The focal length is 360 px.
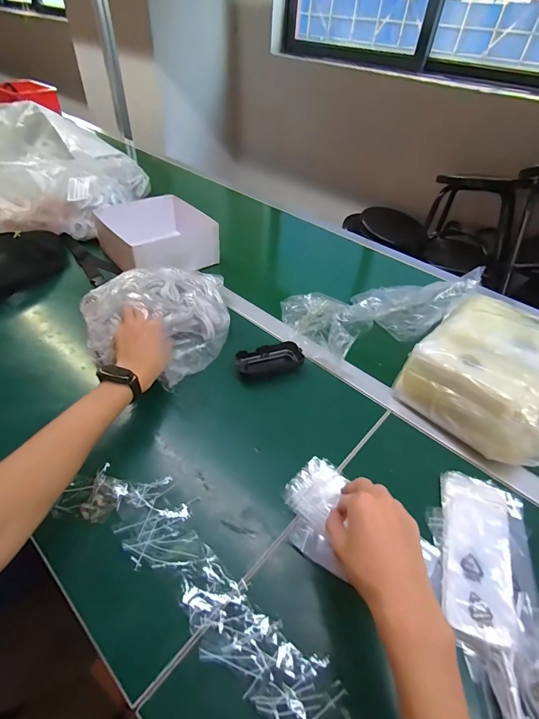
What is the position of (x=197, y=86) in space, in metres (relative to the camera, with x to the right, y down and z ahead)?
(-0.368, -1.388, 1.812)

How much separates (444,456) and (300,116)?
215.1 cm

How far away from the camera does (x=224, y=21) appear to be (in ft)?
5.749

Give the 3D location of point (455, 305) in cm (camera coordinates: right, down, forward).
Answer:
(31.0, -9.1, 59.3)

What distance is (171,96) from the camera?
1.764 m

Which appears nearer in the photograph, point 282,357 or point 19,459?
point 19,459

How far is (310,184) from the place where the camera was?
2244 millimetres

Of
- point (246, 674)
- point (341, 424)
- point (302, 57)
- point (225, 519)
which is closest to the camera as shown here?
point (246, 674)

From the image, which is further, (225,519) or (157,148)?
(157,148)

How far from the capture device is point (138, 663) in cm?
32.1

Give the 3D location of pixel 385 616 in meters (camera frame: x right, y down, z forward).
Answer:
(0.091, 0.201, 0.278)

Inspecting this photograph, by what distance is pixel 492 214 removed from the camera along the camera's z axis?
145.2 centimetres

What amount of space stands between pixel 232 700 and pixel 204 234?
0.732m

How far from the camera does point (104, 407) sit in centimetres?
43.1

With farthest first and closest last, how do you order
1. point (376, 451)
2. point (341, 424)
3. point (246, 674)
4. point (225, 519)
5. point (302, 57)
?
1. point (302, 57)
2. point (341, 424)
3. point (376, 451)
4. point (225, 519)
5. point (246, 674)

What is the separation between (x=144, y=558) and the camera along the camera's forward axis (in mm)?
368

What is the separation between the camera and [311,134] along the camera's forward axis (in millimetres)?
2067

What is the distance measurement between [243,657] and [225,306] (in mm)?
488

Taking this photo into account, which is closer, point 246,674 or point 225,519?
point 246,674

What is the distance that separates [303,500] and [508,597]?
22.5 centimetres

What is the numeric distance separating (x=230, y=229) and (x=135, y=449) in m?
2.197

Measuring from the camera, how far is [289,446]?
1.857 ft

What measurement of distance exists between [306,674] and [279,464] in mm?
264
